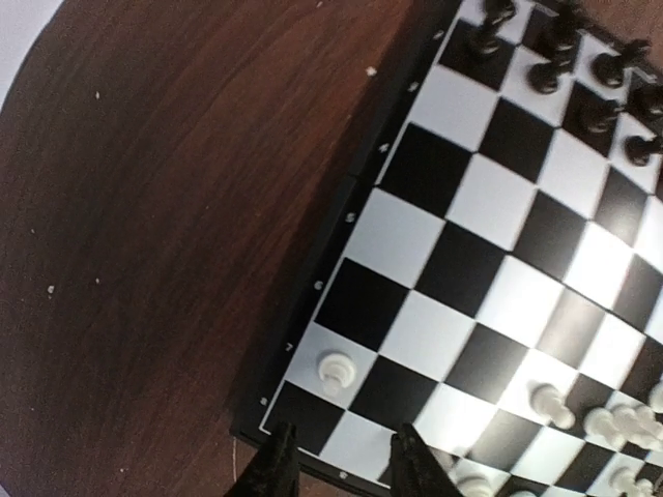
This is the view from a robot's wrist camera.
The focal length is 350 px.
Q: Which horizontal and vertical shift centers the end effector on the black chessmen seen at <608, 66>? In centimeters, please. Answer in a sentence.
A: The planar move that aligns the end effector with the black chessmen seen at <608, 66> is 12.7 centimetres to the right and 12.3 centimetres up.
Q: Please report the left/right offset of the board seen at <484, 266> from the gripper. In centimeters, please. Answer in a sentence.
A: Seen from the wrist camera, the board seen at <484, 266> is offset from the fingertips by 5.9 centimetres to the right.
Q: Relative to my fingertips, how far to the side is the white pawn seen at <546, 398>? In centimeters, please. Answer in a sentence.
A: In the left-right direction, the white pawn seen at <546, 398> is displaced from the claw by 9.6 centimetres to the right.
